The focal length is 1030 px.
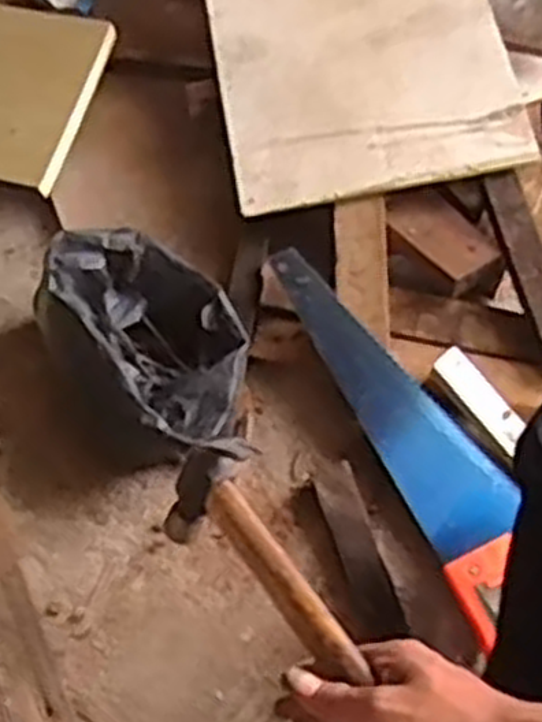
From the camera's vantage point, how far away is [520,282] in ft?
2.936

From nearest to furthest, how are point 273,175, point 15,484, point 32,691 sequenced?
point 32,691 → point 15,484 → point 273,175

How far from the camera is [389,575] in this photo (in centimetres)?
80.2

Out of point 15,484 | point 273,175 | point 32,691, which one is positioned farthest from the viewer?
point 273,175

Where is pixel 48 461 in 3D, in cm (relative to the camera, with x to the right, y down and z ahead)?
(-18.4, 8.4, 86.6)

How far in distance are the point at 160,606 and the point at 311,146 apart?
43.0cm

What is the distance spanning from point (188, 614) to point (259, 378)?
217mm

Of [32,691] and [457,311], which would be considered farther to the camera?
[457,311]

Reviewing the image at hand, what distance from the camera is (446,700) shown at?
50.7 centimetres

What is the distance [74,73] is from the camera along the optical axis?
101.5 cm

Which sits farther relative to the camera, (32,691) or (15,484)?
(15,484)

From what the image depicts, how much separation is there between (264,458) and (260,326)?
125 millimetres

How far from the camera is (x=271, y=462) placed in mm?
855

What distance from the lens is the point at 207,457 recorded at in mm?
616

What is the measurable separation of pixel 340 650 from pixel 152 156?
0.582 metres

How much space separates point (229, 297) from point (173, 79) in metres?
0.246

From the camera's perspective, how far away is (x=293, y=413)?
2.885ft

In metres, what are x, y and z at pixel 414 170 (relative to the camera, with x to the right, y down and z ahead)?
(0.129, -0.171, 0.929)

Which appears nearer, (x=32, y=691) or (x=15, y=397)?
(x=32, y=691)

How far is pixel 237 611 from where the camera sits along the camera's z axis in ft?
2.601

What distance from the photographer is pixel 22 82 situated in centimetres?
101.4

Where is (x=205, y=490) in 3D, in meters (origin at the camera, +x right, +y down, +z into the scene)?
(-0.039, 0.079, 0.629)

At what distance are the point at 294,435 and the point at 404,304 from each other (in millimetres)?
156
